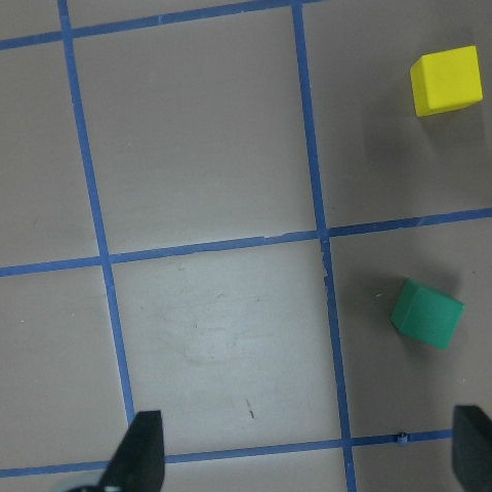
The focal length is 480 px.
**How far does the TCP still need to travel forward to reach the level of the green cube at (426,315)? No need to be exact.**
30 cm

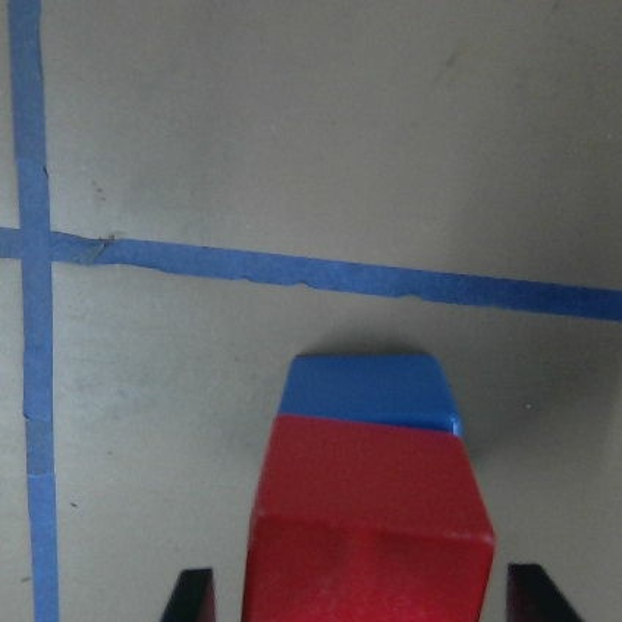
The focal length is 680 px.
**How far does the TCP still need to travel forward to reach the level of the blue block at (390,389)? No need to be exact.**
4 cm

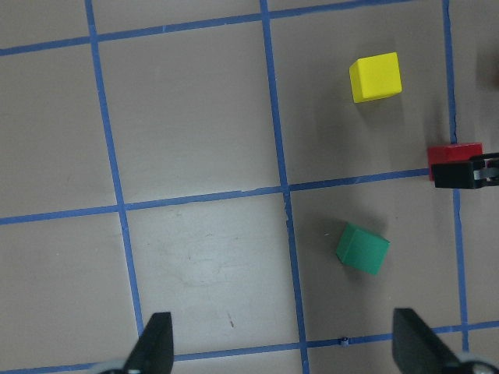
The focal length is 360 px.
**How far does the TCP still need to travel forward to reach the level of the red block at (453,152)? No need to be exact.**
31 cm

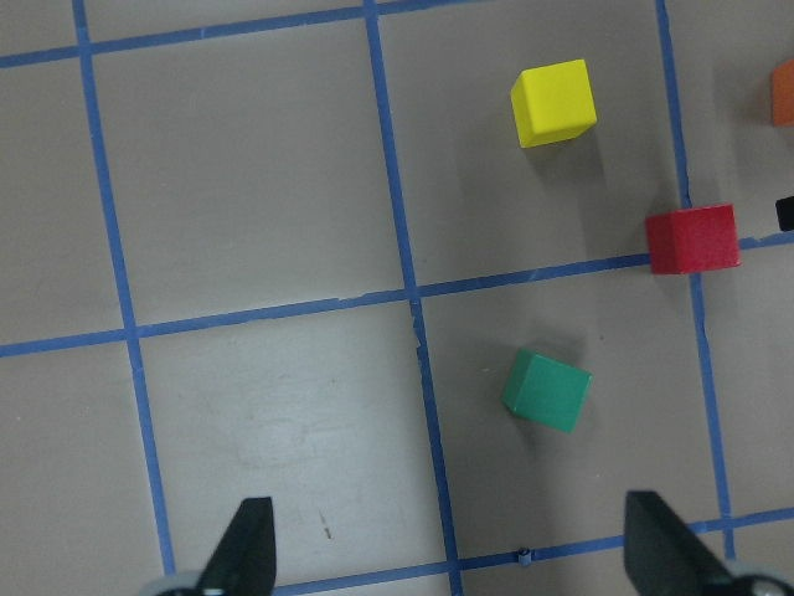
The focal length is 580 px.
**How far does the TCP still need to travel forward to reach the level of the green cube at (547,390)? No need to be exact.**
28 cm

